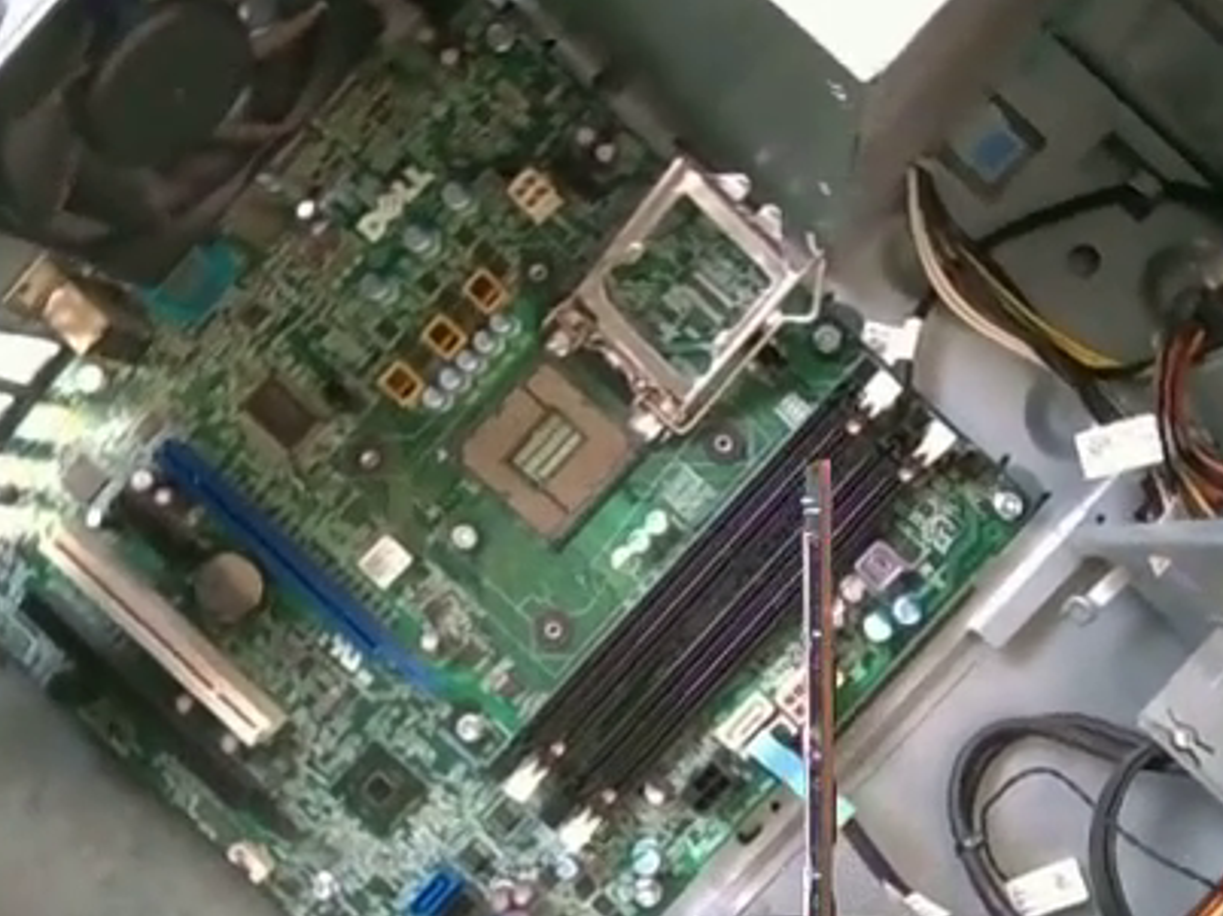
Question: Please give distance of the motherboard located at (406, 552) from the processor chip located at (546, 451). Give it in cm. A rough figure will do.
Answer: Around 5 centimetres.

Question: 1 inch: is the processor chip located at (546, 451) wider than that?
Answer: Yes.

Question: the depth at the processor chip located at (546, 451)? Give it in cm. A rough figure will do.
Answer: Around 36 centimetres.

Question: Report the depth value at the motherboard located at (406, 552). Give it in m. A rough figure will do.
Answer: Around 0.36 metres.

